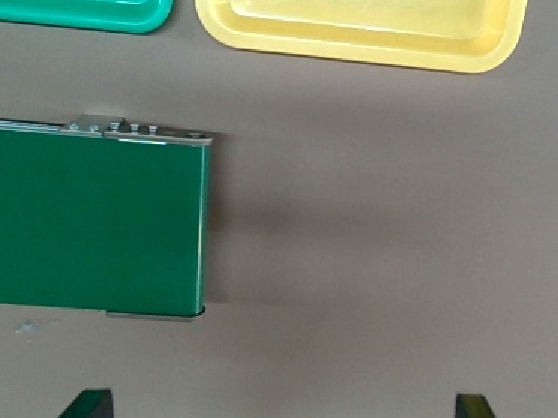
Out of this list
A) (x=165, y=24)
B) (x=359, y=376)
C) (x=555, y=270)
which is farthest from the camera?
(x=359, y=376)

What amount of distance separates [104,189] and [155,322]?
17.5cm

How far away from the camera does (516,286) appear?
1.853 feet

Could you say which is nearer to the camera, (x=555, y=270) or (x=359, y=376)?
(x=555, y=270)

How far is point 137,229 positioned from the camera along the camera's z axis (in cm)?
48.2

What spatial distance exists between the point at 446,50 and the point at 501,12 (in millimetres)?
54

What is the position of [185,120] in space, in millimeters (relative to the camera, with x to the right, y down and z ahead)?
(-82, -78, 519)

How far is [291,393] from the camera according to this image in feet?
2.012

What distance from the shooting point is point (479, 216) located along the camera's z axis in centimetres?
54.0

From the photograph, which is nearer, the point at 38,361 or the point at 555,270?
the point at 555,270

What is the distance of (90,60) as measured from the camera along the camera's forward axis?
0.504 m

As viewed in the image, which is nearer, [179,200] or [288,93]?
[179,200]

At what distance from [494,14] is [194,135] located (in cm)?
26.8

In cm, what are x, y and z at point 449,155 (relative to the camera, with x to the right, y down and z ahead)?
(15.6, -5.0, 52.1)

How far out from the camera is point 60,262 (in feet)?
1.611

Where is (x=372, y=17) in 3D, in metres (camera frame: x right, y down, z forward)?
(0.080, -0.163, 0.483)

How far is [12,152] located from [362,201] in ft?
0.966

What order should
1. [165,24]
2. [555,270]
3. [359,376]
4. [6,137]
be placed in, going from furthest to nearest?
[359,376] > [555,270] > [165,24] > [6,137]

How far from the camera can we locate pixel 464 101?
1.654 feet

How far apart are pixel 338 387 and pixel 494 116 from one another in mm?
318

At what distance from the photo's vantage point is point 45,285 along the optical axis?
1.632 ft

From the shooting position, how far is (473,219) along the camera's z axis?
1.777 feet

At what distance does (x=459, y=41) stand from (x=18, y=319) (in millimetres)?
492
